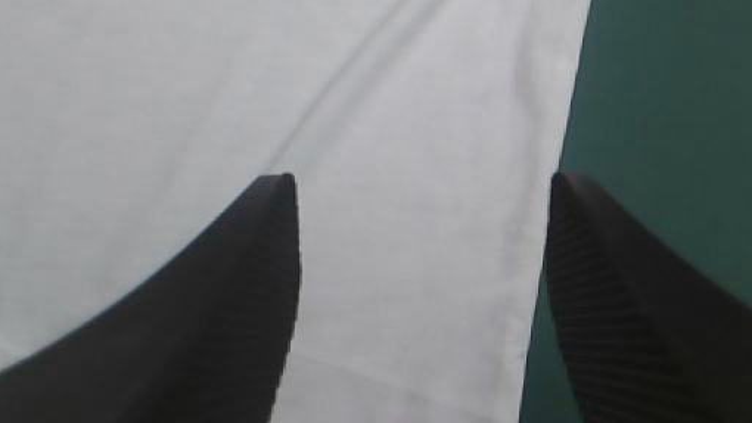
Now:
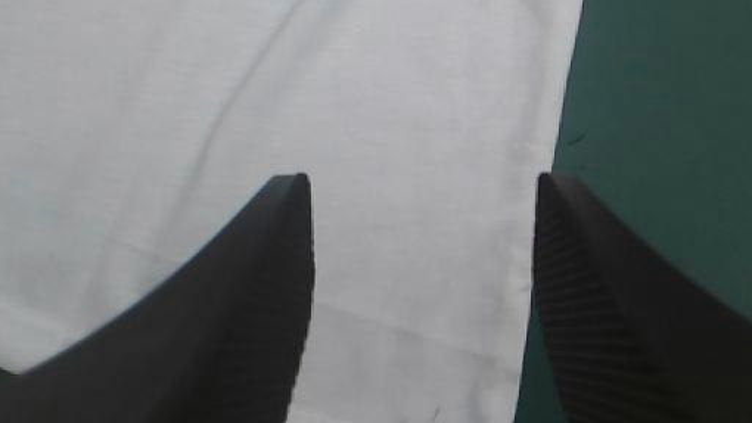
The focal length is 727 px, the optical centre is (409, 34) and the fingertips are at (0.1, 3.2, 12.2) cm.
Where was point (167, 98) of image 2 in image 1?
[202, 177]
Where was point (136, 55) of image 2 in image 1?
[175, 138]
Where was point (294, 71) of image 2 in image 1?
[316, 155]
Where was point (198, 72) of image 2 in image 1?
[230, 155]
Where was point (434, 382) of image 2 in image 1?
out of view
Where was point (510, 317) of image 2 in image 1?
[508, 382]
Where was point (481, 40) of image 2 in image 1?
[482, 131]
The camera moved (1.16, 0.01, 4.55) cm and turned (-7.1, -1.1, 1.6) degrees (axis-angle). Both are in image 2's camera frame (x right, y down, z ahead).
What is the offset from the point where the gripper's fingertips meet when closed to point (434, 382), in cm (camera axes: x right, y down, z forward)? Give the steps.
Match in image 1: out of view, so can't triangulate
Depth by eye: about 25.2 cm
Right of the camera: about 0.9 cm
Down from the camera: about 11.9 cm
From the fingertips = (right, down, depth) - fingertips = (0.9, 11.9, 25.2) - (0.1, 3.2, 12.2) = (0.8, 8.7, 13.0) cm
If I closed now, would that point be between the fingertips? no
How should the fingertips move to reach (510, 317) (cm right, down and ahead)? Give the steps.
Match in image 1: (508, 382)
Lens distortion: small
With the camera's turn undone = (508, 382) rotated by (7.1, 1.1, -1.6) degrees = (525, 275)
Disparity in y = 275 - 317 = -42 px
Pixels from centre = 275 - 34 = 241 px
Depth = (focal length * move down - pixels from centre * move ahead) / disparity = (727 * 0.01 - 241 * 4.55) / (-42) = (7.27 - 1096.55) / (-42) = -1089.28 / (-42) = 25.9 cm
Right of the camera = (x - centre x) * depth / focal length = (510 - 409) * 25.9 / 727 = 3.6 cm
Down from the camera = (y - centre y) * depth / focal length = (317 - 34) * 25.9 / 727 = 10.1 cm
From the fingertips = (right, down, depth) - fingertips = (3.6, 10.1, 25.9) - (0.1, 3.2, 12.2) = (3.5, 6.9, 13.7) cm
If I closed now, would that point be between the fingertips? no
